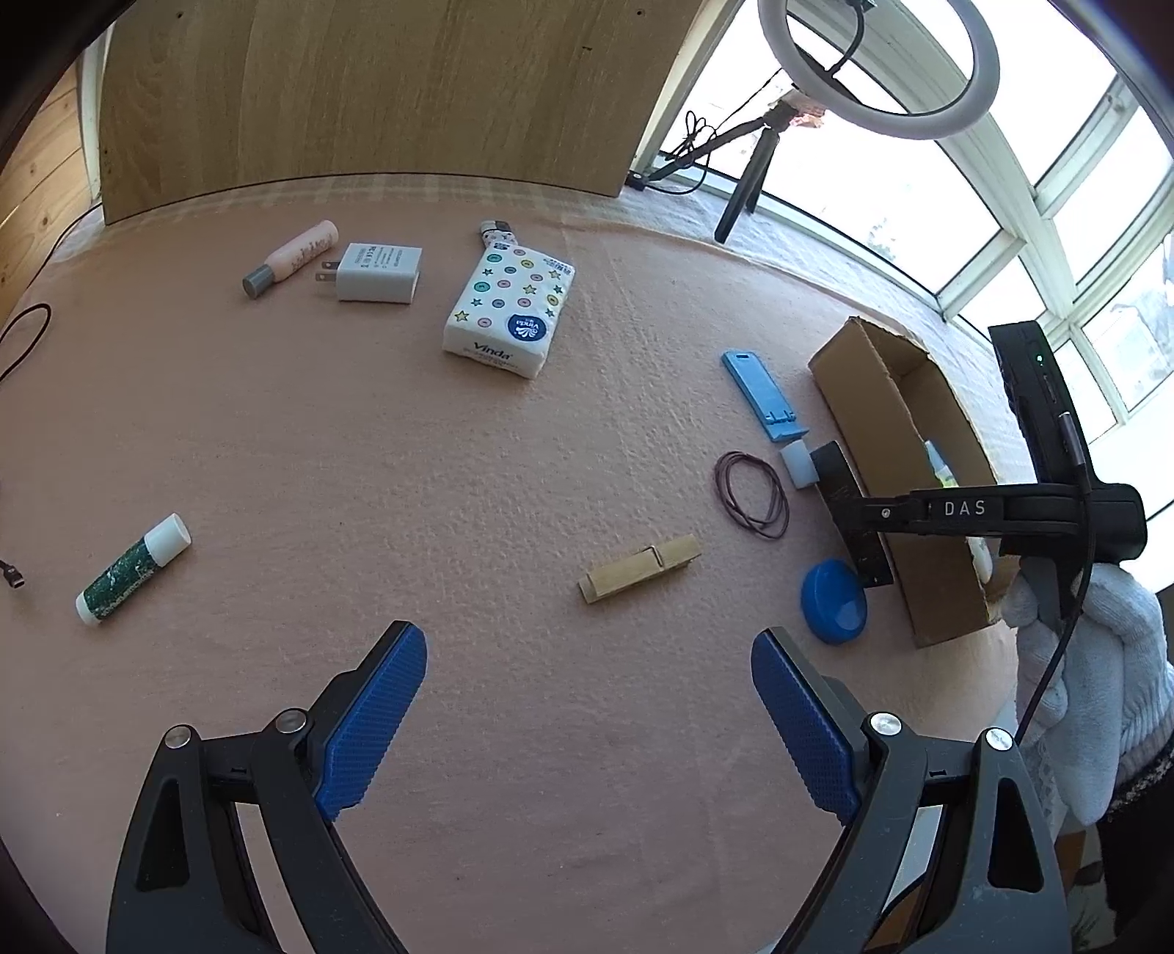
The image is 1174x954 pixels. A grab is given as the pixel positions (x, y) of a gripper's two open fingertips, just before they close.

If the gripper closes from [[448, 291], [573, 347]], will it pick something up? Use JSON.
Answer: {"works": true}

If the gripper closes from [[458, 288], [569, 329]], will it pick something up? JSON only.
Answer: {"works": true}

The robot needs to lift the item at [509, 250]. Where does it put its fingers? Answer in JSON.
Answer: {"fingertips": [[447, 301], [570, 339]]}

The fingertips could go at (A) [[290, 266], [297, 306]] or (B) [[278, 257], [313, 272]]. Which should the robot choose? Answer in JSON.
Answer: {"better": "B", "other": "finger_hits_object"}

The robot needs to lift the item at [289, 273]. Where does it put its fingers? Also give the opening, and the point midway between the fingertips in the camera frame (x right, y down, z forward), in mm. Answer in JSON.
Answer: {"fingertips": [[238, 280], [271, 304]], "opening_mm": 44, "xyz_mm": [-202, -126, 194]}

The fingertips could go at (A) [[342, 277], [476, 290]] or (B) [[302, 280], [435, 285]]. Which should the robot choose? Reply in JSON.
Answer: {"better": "B", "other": "blocked"}

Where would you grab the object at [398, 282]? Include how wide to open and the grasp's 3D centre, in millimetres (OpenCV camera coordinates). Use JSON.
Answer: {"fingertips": [[303, 276], [438, 288]], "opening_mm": 89, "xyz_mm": [-132, -132, 224]}

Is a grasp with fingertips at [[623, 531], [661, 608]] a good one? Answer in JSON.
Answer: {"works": true}

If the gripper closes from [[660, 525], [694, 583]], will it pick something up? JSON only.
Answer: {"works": true}

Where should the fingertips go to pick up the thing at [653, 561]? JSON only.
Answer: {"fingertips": [[625, 535], [657, 603]]}

